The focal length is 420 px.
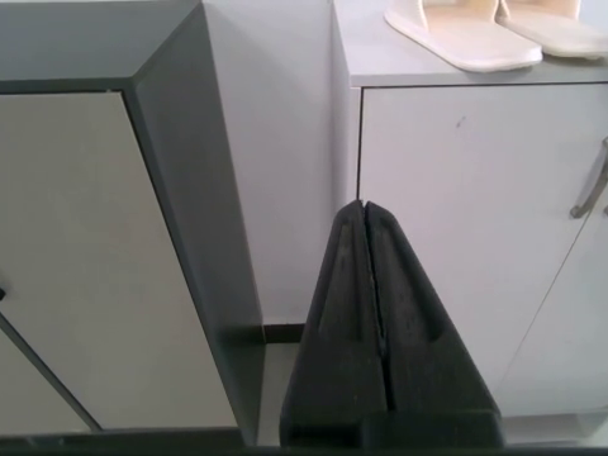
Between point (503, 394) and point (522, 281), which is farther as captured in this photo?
point (503, 394)

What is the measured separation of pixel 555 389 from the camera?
68.1 centimetres

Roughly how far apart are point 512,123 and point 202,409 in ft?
2.096

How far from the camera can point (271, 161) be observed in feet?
2.330

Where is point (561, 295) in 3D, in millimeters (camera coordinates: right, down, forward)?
(339, 89, 522)

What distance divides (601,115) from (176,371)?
621 mm

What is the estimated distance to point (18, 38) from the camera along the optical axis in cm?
45.3

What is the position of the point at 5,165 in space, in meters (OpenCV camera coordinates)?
(-0.282, -0.059, 0.410)

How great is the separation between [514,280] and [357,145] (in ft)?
0.924

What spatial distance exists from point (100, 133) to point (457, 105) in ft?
1.059

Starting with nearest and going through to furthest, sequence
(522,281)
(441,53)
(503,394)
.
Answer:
(441,53) → (522,281) → (503,394)

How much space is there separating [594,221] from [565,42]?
8.26 inches

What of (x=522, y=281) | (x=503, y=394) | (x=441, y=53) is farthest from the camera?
(x=503, y=394)

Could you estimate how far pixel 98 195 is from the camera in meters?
0.431

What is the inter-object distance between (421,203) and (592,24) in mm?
242

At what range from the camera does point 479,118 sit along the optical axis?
0.369 m

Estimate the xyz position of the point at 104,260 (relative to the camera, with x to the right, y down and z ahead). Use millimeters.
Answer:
(-227, 37, 486)

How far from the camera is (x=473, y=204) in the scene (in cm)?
43.0

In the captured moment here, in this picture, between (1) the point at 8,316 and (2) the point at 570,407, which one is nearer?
(1) the point at 8,316

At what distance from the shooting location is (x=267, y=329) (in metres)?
0.995

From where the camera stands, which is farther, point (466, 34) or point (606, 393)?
point (606, 393)

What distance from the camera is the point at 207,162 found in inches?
22.43

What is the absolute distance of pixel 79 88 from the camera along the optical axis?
364 millimetres
